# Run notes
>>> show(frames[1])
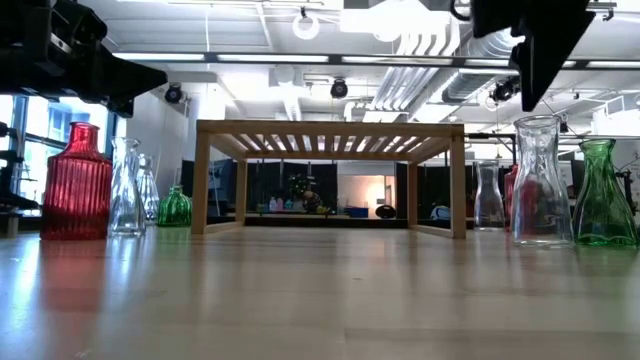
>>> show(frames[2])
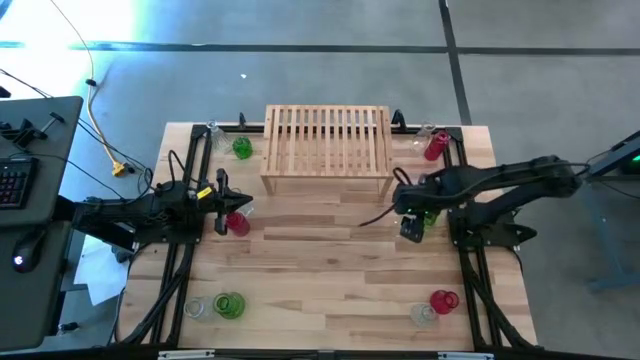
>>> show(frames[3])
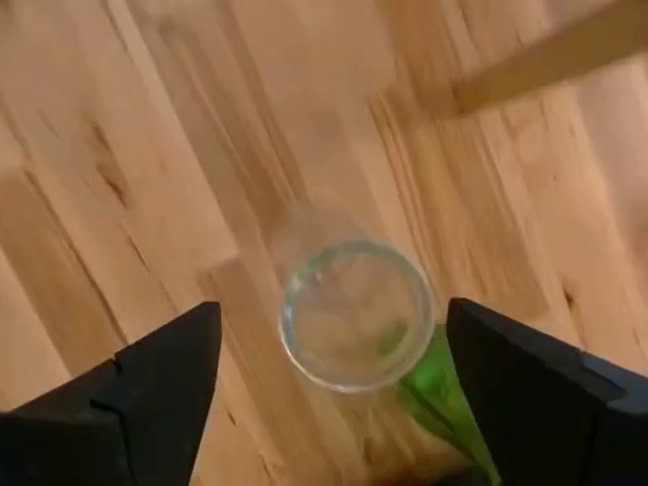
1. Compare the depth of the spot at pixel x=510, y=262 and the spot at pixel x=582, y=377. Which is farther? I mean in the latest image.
The spot at pixel x=510, y=262.
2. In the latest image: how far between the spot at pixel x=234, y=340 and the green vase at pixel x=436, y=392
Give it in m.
0.135 m.
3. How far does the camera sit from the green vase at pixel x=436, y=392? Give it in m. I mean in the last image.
0.287 m.
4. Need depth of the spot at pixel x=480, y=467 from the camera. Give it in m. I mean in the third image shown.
0.297 m.
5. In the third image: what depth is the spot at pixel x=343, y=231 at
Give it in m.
0.271 m.
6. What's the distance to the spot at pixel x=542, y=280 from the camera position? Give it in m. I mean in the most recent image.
0.287 m.
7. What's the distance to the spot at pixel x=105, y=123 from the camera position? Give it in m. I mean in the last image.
0.249 m.
